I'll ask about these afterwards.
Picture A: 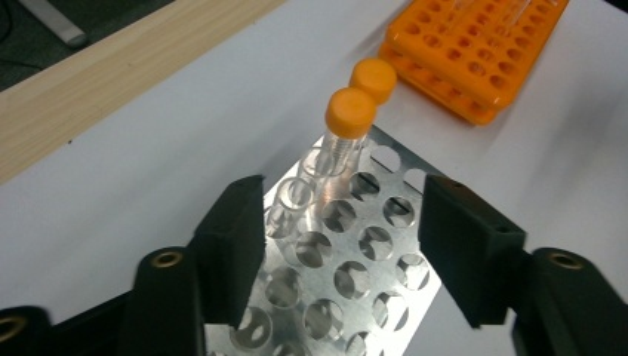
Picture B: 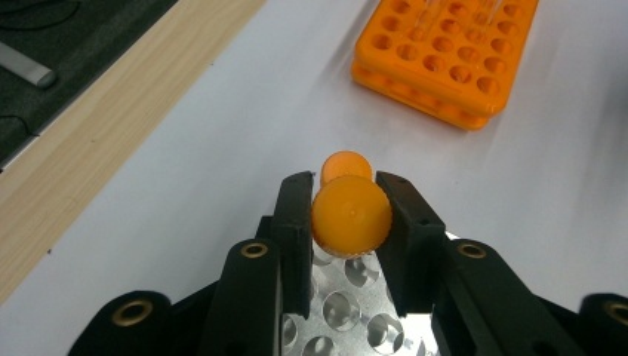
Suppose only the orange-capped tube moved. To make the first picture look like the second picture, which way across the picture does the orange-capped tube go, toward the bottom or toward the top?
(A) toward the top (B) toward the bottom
(B) toward the bottom
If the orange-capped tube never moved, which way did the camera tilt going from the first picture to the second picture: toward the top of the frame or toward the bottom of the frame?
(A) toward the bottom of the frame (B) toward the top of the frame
(B) toward the top of the frame
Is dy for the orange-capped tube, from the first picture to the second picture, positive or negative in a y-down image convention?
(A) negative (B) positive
(B) positive
